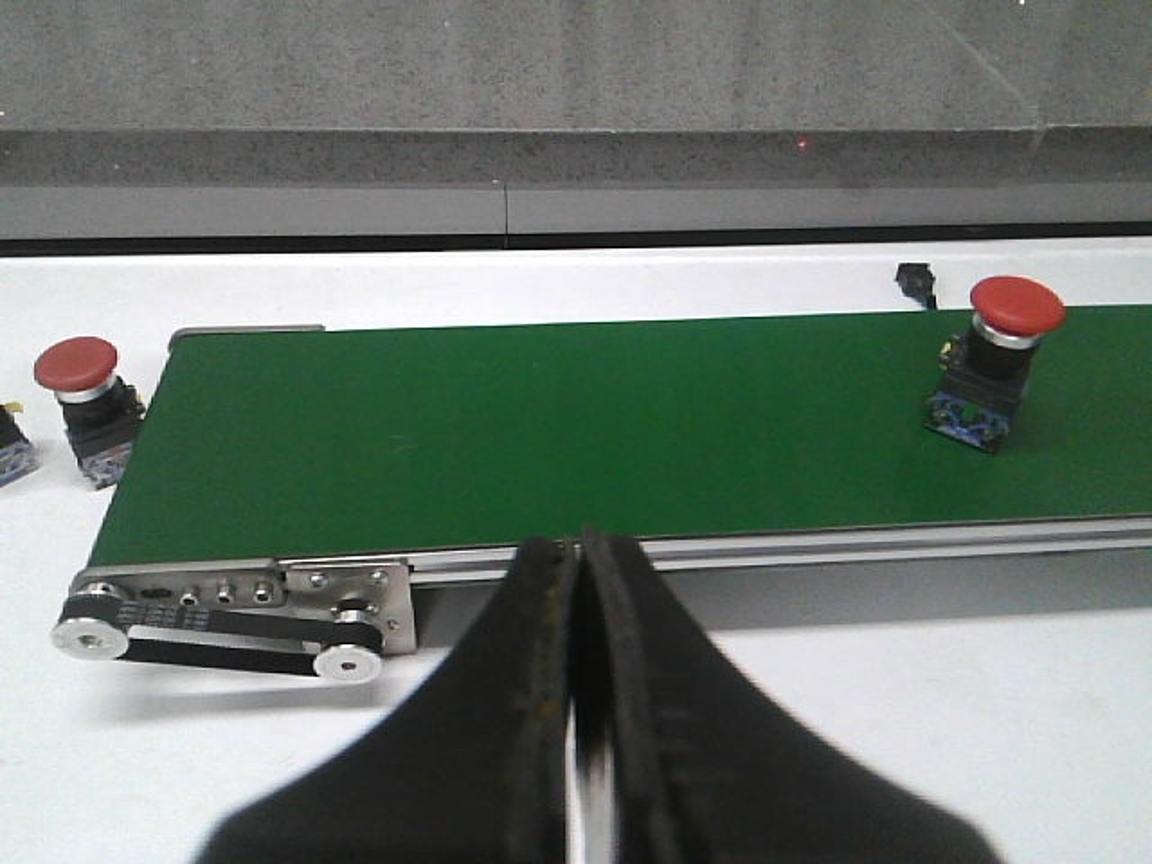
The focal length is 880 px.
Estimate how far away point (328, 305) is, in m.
0.60
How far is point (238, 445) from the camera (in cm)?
40.7
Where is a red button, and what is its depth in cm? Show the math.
Pixel: (1014, 305)
Edge pixels: (974, 306), (1064, 306)
Span in the image = 1064 - 974 = 90 px
Physical span ≈ 3.9 cm
Depth = focal length × physical span / span in the image = 880 × 3.9 / 90 = 38.1 cm
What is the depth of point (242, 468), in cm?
39.6
